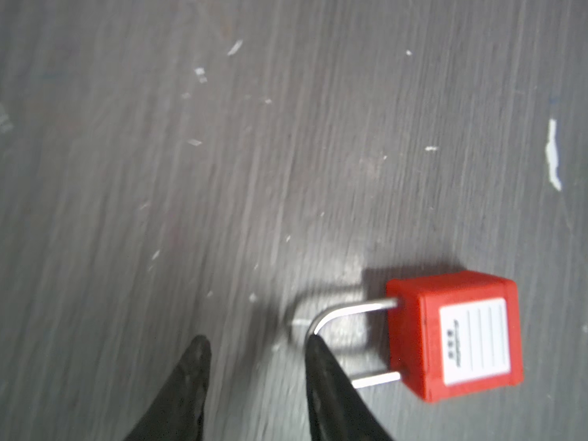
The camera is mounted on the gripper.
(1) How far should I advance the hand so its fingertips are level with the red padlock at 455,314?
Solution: Around 1.0 centimeters to go.
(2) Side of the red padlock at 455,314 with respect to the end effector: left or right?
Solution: Right!
